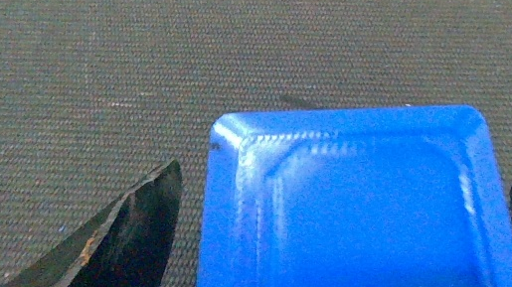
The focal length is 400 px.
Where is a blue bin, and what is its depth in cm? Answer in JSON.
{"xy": [356, 214], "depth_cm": 6.9}
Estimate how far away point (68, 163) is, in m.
0.131
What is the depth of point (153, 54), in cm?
15.4
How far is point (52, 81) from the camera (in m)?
0.145
